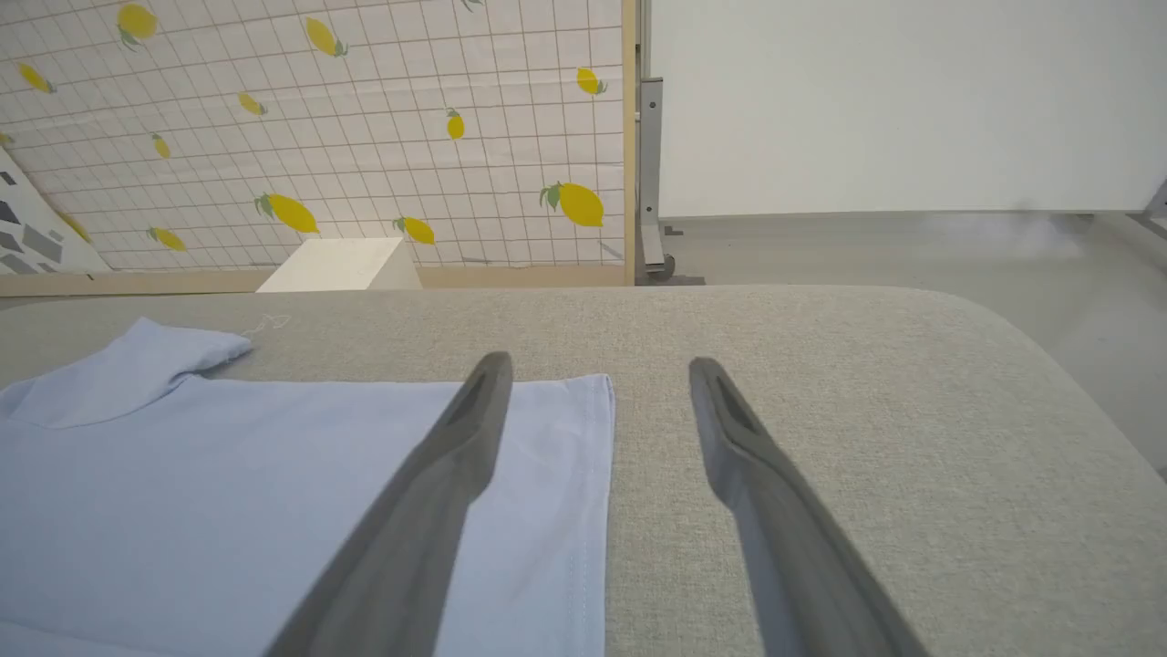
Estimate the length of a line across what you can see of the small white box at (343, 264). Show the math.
True size ≈ 25.2 cm
Endpoints: (281, 266), (413, 263)
Apparent size = √((413 - 281)² + (266 - 263)²) = 132 px
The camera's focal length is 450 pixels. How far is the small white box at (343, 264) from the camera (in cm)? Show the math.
Depth = focal length · true size / apparent size = 450 · 25.2 / 132 = 85.9 cm
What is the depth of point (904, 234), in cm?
101.9
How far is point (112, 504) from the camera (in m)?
0.252
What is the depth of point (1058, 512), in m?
0.226
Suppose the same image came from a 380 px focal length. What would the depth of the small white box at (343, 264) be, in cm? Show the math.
Depth = focal length · true size / apparent size = 380 · 25.2 / 132 = 72.5 cm
